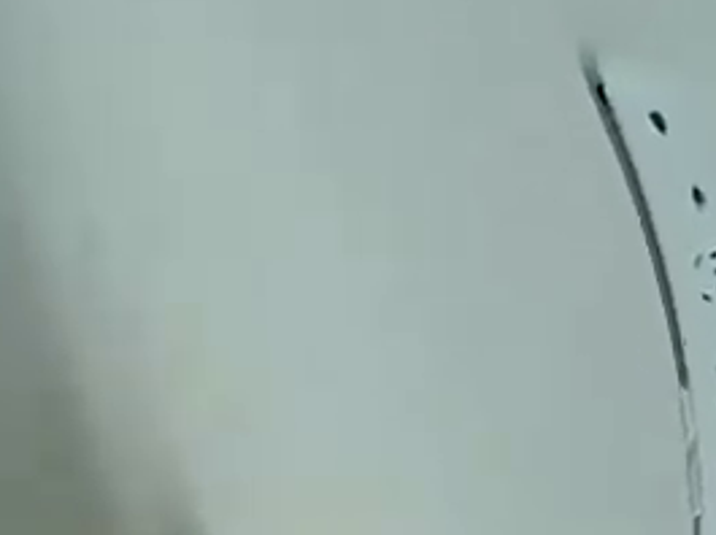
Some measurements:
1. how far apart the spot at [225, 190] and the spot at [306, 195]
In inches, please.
Roughly 0.8 inches.
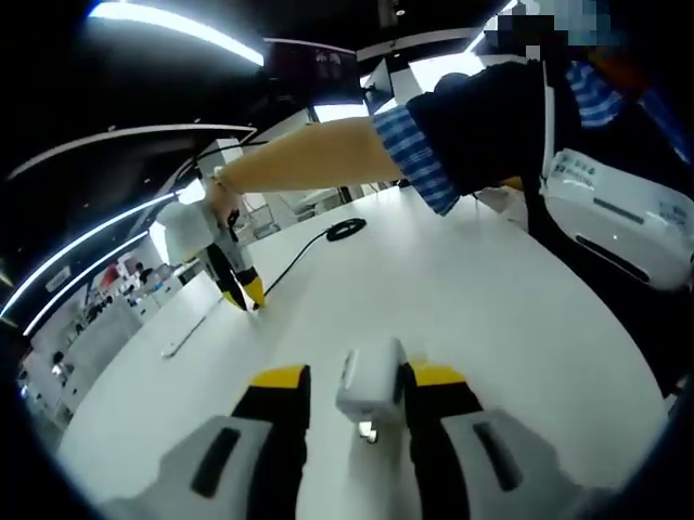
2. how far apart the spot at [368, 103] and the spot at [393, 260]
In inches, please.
Roughly 77.2 inches.
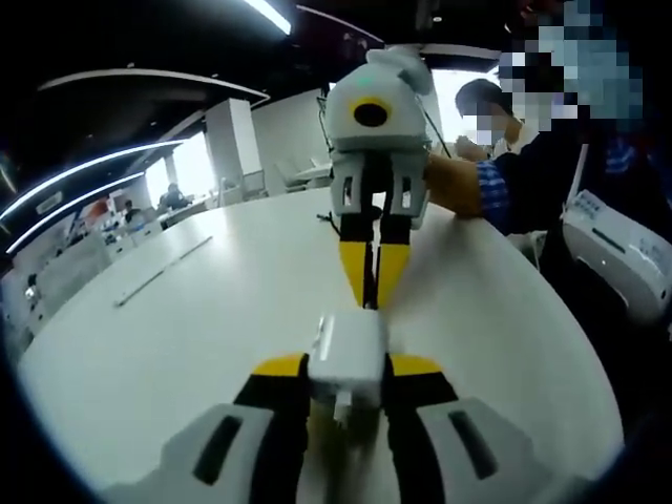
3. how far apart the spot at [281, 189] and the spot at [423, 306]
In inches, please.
Roughly 200.0 inches.
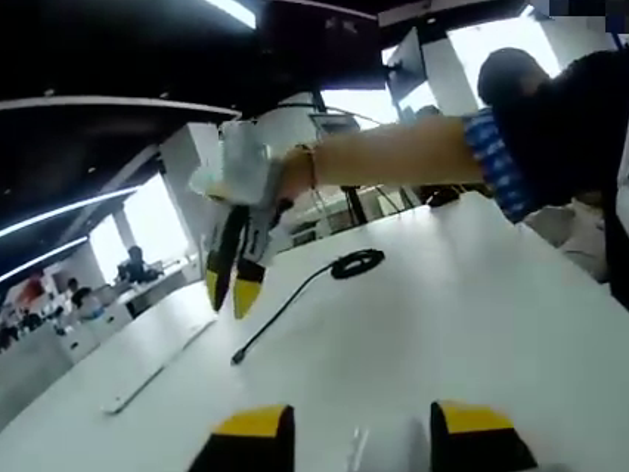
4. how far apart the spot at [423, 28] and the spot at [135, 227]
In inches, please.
Roughly 244.9 inches.
